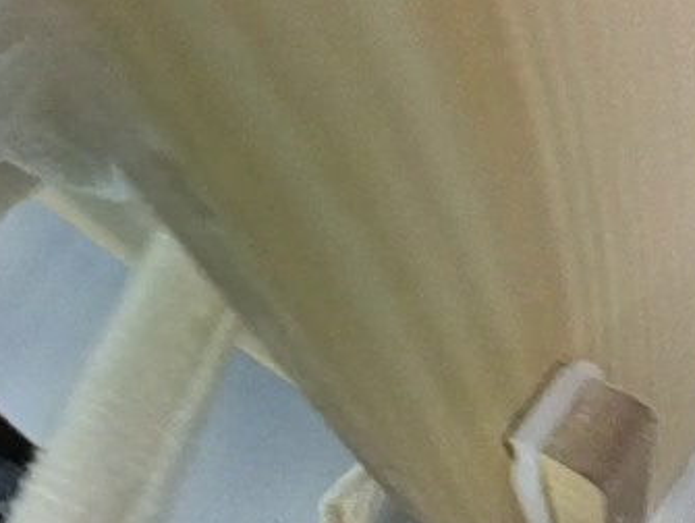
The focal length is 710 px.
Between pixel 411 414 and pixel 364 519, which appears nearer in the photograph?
pixel 411 414

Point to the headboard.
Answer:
(498, 102)

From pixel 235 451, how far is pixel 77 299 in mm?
103

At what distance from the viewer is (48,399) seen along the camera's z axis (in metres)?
0.222

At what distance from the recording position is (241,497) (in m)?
0.175

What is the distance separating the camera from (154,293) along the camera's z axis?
0.203 feet

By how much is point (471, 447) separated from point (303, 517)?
0.115 meters

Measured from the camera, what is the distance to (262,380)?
19.7cm

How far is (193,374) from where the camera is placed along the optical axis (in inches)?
2.42

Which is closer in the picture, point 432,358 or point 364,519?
point 432,358

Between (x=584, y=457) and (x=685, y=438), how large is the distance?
0.261 feet

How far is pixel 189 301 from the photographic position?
0.206 feet

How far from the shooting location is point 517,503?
74mm

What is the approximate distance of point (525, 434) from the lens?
2.50 inches

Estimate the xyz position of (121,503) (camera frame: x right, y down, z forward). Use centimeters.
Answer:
(-1.8, 2.0, 5.5)

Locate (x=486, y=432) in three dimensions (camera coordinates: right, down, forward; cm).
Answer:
(1.3, 1.5, 6.2)
